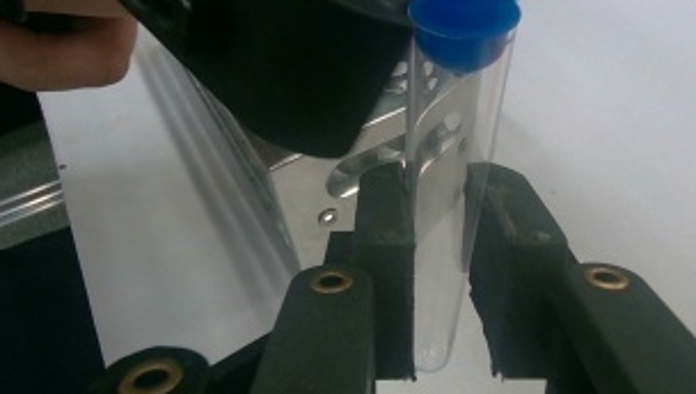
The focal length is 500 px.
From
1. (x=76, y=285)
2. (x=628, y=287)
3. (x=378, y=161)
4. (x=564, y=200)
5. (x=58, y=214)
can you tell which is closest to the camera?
(x=628, y=287)

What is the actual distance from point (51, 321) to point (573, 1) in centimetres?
38.9

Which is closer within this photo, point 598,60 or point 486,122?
point 486,122

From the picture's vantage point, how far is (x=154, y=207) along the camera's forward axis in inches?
10.45

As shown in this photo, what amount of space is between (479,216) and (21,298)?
0.280 meters

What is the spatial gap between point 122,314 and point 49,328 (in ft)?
0.217

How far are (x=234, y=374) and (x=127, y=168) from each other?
24.8cm

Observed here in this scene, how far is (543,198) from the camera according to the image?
237mm

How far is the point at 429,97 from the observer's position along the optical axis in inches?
2.55

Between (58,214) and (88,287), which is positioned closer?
(88,287)

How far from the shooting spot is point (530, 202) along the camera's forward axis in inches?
3.38

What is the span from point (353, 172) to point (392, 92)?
1.33 inches

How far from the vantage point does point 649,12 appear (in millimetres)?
336

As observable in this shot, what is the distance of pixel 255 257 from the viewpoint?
0.235m

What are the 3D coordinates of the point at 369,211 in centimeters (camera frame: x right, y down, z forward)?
(0.4, 0.3, 8.5)

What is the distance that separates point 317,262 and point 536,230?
0.143 meters

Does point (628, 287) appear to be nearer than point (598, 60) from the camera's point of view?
Yes

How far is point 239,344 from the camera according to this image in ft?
0.678

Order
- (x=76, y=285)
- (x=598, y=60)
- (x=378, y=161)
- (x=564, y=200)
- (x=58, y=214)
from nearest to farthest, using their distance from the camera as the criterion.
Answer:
(x=378, y=161) → (x=564, y=200) → (x=76, y=285) → (x=598, y=60) → (x=58, y=214)

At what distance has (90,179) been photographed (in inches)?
11.24

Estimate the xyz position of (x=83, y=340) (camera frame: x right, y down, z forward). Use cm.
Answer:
(-12.6, 6.9, 25.2)

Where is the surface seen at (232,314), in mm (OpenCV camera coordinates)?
(-48, 50, 216)

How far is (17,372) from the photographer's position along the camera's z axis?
247 millimetres
